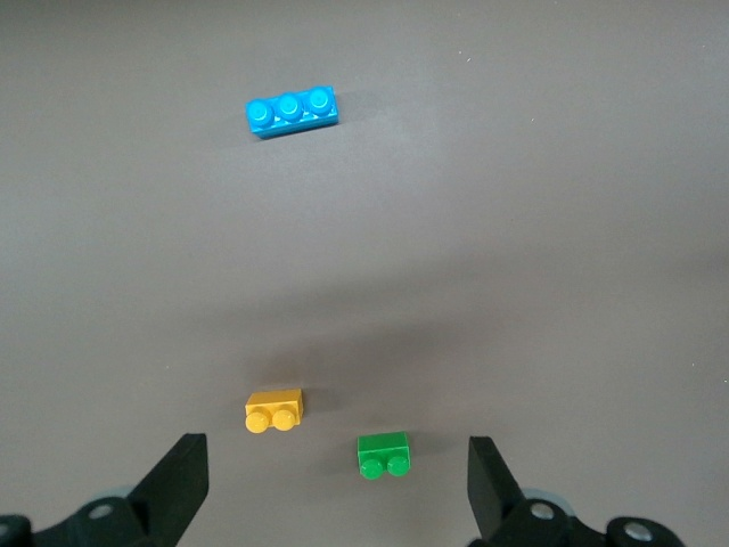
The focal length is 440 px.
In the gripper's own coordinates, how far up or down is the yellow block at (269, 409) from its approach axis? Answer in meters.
0.123m down
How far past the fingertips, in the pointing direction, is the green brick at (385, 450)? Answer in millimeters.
363mm
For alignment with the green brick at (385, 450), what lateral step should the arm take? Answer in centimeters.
3.1cm to the right
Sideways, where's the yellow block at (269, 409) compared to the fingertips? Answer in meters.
0.107m to the left
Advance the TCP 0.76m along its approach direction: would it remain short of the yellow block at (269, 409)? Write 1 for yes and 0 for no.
0
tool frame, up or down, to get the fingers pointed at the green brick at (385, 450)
down
